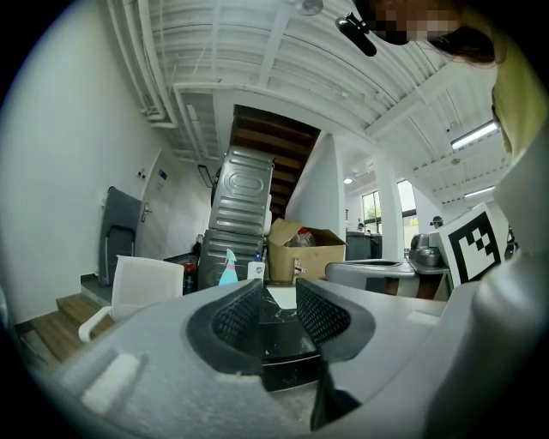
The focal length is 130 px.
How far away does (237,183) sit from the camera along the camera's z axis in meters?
1.095

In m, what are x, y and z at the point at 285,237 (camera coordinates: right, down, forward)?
(0.062, 0.148, 0.971)

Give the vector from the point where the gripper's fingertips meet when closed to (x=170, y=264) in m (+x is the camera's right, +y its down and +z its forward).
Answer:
(-0.689, 0.248, 0.554)

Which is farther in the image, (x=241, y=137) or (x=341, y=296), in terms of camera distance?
(x=241, y=137)

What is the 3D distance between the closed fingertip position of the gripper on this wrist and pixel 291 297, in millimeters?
551

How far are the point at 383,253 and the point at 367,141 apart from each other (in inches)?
63.42

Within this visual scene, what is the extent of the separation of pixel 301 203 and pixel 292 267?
1.539 m

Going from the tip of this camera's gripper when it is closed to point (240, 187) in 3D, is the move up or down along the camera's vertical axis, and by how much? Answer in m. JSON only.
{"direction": "up", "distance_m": 0.320}

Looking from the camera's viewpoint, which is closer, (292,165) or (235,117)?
(235,117)

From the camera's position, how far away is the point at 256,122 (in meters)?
1.509

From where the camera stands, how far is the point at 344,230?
1312mm

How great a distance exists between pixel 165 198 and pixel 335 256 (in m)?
2.989

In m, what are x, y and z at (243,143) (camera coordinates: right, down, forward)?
(-0.509, -1.116, 1.766)

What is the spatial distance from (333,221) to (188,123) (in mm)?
2318

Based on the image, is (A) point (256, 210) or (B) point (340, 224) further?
(B) point (340, 224)

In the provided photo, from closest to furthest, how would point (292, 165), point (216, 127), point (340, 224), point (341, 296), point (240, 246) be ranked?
point (341, 296)
point (240, 246)
point (340, 224)
point (216, 127)
point (292, 165)

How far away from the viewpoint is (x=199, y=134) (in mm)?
1610

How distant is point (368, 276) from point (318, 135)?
6.802 feet

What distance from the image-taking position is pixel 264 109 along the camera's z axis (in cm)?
128.7

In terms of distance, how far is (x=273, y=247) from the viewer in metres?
1.042

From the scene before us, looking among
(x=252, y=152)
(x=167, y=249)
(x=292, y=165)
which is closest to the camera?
(x=252, y=152)

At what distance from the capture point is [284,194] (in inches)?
97.42

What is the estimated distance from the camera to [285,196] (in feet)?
8.439

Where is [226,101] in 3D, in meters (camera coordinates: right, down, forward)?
(-0.589, -1.368, 1.165)

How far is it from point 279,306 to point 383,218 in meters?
1.876

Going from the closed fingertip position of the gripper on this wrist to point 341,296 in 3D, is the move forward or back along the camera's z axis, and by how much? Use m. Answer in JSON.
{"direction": "back", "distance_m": 0.044}

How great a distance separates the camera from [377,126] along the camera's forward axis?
1332 mm
